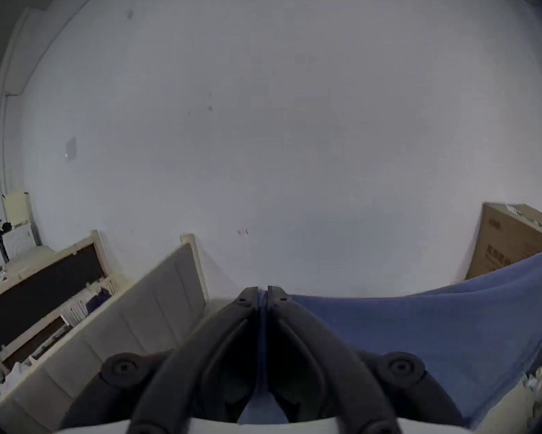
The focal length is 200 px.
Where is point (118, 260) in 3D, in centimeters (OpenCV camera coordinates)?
(-111.4, 33.6, 113.5)

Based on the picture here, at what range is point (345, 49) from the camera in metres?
0.545

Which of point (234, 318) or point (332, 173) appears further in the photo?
point (332, 173)

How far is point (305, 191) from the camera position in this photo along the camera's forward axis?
0.767 meters

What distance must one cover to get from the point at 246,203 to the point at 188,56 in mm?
744

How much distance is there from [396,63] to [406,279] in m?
0.972

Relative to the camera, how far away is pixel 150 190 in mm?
892

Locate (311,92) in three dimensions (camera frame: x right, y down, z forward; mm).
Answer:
(160, -469, 635)

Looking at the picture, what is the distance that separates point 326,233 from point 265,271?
33.5 cm

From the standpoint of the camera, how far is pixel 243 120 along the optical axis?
71.5cm

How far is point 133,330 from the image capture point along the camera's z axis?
46.6 centimetres

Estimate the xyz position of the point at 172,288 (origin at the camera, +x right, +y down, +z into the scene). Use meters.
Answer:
(-0.399, 0.297, 0.707)

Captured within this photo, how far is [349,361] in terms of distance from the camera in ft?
0.165

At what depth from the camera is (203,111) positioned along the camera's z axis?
72.3 centimetres

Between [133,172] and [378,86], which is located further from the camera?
[133,172]

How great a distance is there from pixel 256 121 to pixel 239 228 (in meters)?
0.459

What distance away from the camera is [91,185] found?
98.3cm

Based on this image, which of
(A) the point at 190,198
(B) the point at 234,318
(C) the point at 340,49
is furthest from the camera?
(A) the point at 190,198

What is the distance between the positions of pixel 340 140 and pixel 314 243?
0.433 meters

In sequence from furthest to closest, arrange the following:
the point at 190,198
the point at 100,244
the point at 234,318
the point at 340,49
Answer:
the point at 100,244 → the point at 190,198 → the point at 340,49 → the point at 234,318

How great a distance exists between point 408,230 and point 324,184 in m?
0.442

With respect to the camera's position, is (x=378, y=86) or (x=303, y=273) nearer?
(x=378, y=86)

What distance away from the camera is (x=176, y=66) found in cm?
66.3
